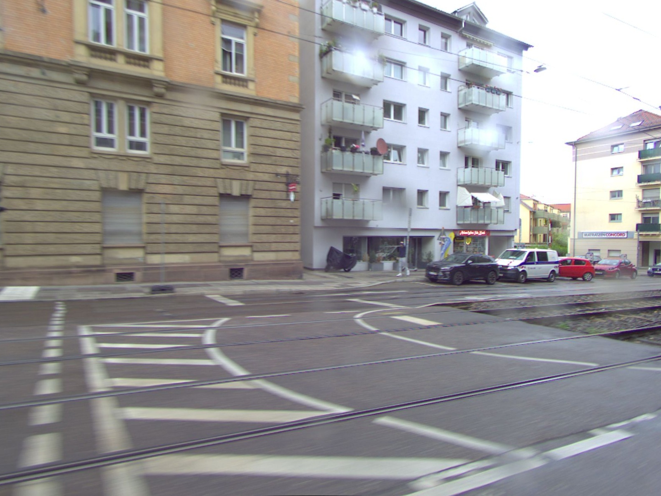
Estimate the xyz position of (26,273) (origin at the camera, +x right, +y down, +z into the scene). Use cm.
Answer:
(-1055, 85, 1372)

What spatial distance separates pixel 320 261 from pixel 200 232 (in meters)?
9.13

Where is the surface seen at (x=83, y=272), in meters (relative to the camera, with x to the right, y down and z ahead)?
(-9.07, 0.85, 14.59)

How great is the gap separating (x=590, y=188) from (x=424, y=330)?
56646 mm

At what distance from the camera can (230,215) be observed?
17936 mm

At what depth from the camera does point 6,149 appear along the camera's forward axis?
1340 centimetres

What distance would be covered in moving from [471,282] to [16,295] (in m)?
18.6

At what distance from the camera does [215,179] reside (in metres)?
17.2

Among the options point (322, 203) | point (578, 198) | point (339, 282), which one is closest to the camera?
point (339, 282)

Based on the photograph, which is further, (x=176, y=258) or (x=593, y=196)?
(x=593, y=196)

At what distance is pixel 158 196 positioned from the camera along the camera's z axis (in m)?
16.0

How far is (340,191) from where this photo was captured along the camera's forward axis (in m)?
25.1

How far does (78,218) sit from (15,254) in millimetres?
2260

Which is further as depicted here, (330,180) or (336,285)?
(330,180)

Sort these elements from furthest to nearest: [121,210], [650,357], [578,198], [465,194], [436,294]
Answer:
[578,198], [465,194], [121,210], [436,294], [650,357]

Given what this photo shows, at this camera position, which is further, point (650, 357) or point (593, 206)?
point (593, 206)

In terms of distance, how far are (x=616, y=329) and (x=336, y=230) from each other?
17546mm

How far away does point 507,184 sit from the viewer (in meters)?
33.5

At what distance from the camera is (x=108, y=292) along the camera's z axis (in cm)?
1297

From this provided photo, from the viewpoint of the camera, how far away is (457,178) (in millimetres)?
29950

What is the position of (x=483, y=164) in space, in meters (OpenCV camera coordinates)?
(11.81, -6.21, 31.89)

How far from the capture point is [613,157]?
5186cm

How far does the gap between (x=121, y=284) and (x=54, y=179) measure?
14.2ft
